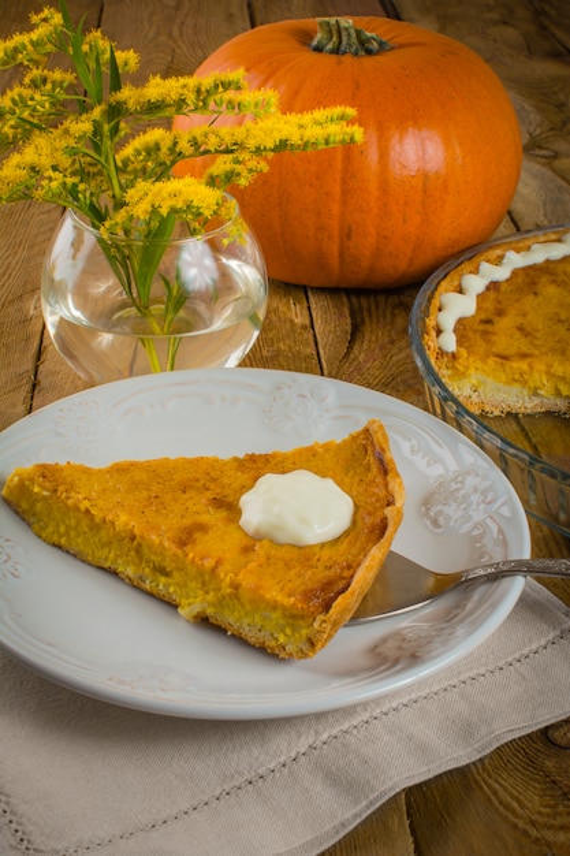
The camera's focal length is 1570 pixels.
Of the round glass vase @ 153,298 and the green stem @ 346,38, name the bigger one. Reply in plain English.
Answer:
The round glass vase, I'd say.
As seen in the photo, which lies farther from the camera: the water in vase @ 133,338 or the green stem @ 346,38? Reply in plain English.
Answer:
The green stem lies farther out.
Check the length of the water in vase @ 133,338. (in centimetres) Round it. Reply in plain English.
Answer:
11 cm or so.
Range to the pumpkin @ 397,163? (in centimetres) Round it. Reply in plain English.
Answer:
The pumpkin @ 397,163 sits about 96 cm away.
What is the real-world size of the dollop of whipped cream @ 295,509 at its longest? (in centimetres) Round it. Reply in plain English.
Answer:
I'd put the dollop of whipped cream @ 295,509 at 5 cm.
